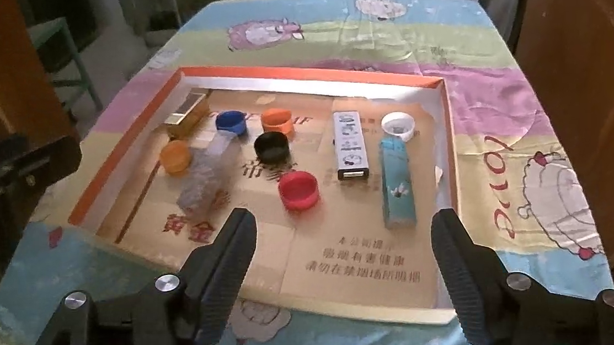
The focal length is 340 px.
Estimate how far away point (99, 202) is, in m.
0.241
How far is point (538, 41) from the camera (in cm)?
89.1
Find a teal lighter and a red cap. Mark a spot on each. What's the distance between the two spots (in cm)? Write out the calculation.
Teal lighter: pixel (400, 214), depth ≈ 23.7 cm
Red cap: pixel (298, 187), depth ≈ 25.7 cm
Gap across the image ≈ 7.7 cm
Depth gap = 25.7 - 23.7 = 2.0 cm
Straight-line distance = √(gap across the image² + depth gap²) = √(7.7² + 2.0²) = 8.0 cm
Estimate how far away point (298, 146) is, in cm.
30.1
